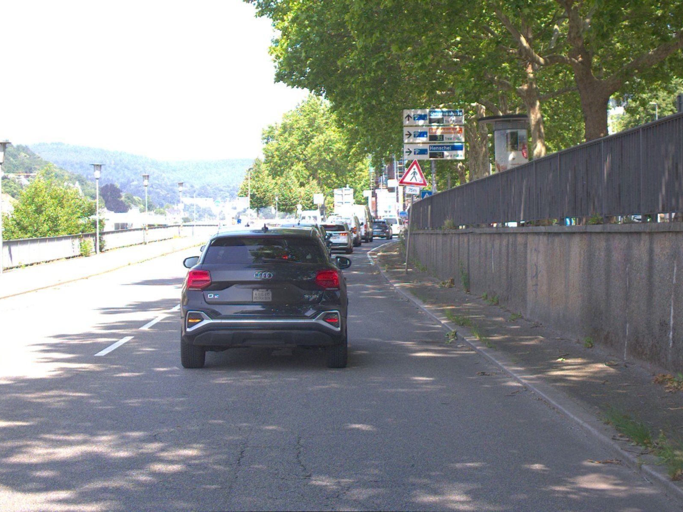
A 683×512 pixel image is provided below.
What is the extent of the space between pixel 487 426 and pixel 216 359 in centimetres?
521

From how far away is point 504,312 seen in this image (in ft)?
78.0

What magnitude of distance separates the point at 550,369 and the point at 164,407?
442 centimetres

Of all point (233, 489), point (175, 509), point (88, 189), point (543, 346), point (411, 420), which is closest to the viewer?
point (175, 509)

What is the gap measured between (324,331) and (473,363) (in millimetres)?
2318

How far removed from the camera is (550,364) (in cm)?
1534

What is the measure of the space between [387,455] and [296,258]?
5447mm

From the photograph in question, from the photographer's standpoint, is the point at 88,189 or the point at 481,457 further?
the point at 88,189

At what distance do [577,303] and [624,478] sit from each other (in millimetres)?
9857

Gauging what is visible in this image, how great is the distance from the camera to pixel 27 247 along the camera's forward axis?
1980 inches

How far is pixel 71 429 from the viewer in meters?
11.0

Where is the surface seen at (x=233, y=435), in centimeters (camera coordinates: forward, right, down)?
(1059, -78, 129)

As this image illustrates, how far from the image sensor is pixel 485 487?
341 inches

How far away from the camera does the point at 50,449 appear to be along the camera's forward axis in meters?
9.91

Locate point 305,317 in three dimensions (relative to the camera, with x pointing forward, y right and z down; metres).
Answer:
(14.88, -0.37, 0.62)

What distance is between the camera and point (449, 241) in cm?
3781

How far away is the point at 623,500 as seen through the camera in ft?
26.8

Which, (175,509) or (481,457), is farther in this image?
(481,457)

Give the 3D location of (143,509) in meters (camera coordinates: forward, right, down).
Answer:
(7.81, -1.06, 1.35)

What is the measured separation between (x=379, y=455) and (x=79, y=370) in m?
6.45

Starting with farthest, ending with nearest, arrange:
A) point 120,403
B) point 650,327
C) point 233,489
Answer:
1. point 650,327
2. point 120,403
3. point 233,489

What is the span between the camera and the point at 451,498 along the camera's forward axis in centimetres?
825

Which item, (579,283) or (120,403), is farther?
(579,283)
